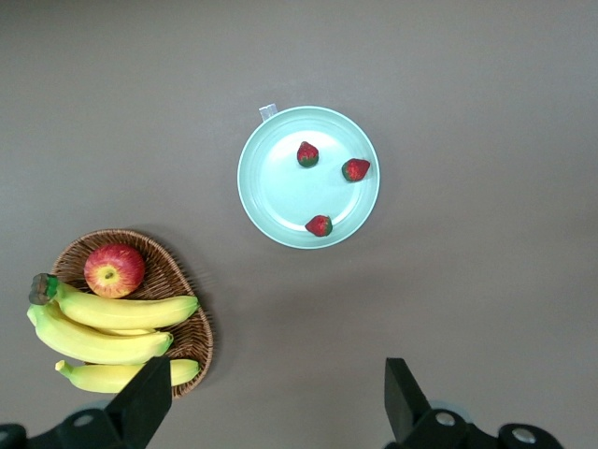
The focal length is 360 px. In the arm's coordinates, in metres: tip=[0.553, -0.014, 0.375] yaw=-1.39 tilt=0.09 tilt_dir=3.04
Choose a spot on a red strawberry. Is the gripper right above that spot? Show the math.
Red strawberry: pixel (320, 224)
Where the gripper would land: (301, 226)
Error right in the image ≈ 0.028 m
Error up in the image ≈ 0.004 m
Image right, in the arm's axes = (cos(yaw), sin(yaw)) = (cos(-1.39), sin(-1.39)) = (0.180, -0.984)
Image up, in the arm's axes = (-sin(yaw), cos(yaw)) = (0.984, 0.180)
Move = error right × image right + error up × image up = 0.028 × (0.180, -0.984) + 0.004 × (0.984, 0.180) = (0.009, -0.027) m
Goal = tip + move = (0.553, -0.014) + (0.009, -0.027) = (0.562, -0.041) m
Length of the move = √(0.009² + (-0.027)²) = 0.028 m
Lined up (within 0.02 m)? 0.028 ≥ 0.02, so no
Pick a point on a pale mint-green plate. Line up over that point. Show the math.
Pale mint-green plate: pixel (283, 194)
Where the gripper would land: (301, 226)
Error right in the image ≈ -0.025 m
Error up in the image ≈ 0.046 m
Image right, in the arm's axes = (cos(yaw), sin(yaw)) = (cos(-1.39), sin(-1.39)) = (0.180, -0.984)
Image up, in the arm's axes = (-sin(yaw), cos(yaw)) = (0.984, 0.180)
Move = error right × image right + error up × image up = -0.025 × (0.180, -0.984) + 0.046 × (0.984, 0.180) = (0.041, 0.033) m
Goal = tip + move = (0.553, -0.014) + (0.041, 0.033) = (0.594, 0.019) m
Length of the move = √(0.041² + 0.033²) = 0.053 m
Lined up already (within 0.02 m)? 0.053 ≥ 0.02, so no
